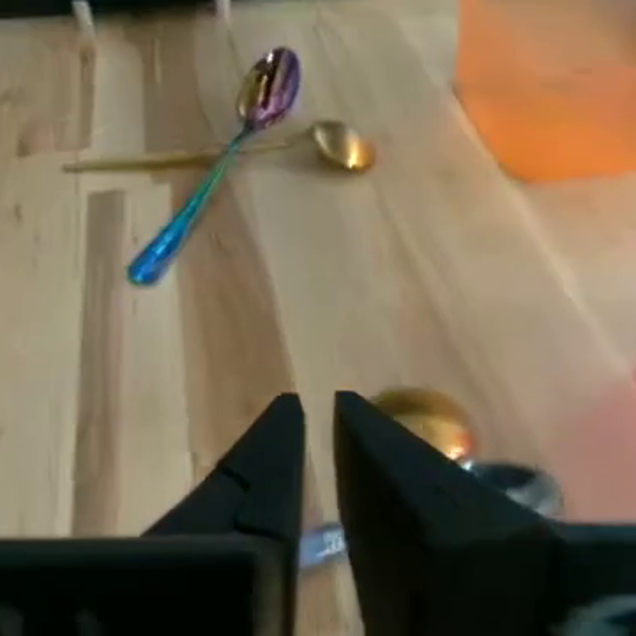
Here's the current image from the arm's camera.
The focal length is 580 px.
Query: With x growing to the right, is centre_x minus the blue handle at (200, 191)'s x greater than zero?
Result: yes
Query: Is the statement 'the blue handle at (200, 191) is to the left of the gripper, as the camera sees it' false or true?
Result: true
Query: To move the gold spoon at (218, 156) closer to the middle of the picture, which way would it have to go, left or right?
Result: right
